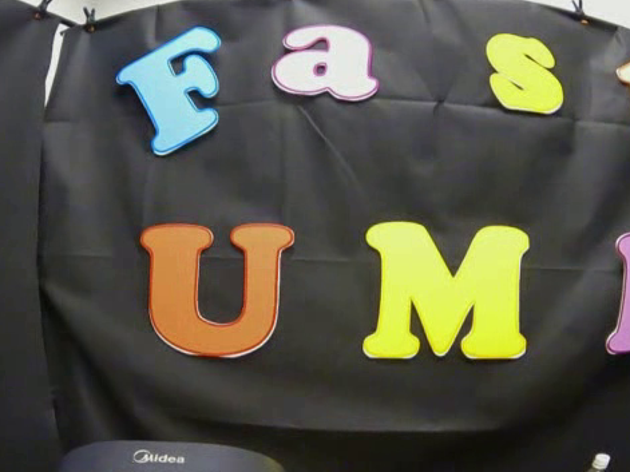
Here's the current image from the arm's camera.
depth from camera for the point at (161, 465)
A: 10 centimetres B: 15 centimetres C: 22 centimetres D: 7 centimetres

C

How far away from the viewer does the point at (385, 459) sit?
A: 72 centimetres B: 38 centimetres

A

Depth of the point at (472, 32) from the viewer?
A: 44 centimetres B: 83 centimetres C: 24 centimetres

B

If I'm looking through this camera, how far away is the point at (27, 350)?
A: 37 centimetres B: 70 centimetres C: 20 centimetres D: 10 centimetres

B

i need the depth for the point at (488, 300)
A: 425 centimetres B: 136 centimetres C: 241 centimetres D: 77 centimetres

D

I'd like to know the distance between the point at (472, 32) and the point at (161, 465).
A: 57 centimetres B: 104 centimetres

B

Let me know the depth of the point at (175, 182).
A: 45 centimetres B: 24 centimetres C: 84 centimetres

C

the depth at the point at (274, 167)?
A: 83 centimetres B: 48 centimetres C: 27 centimetres

A

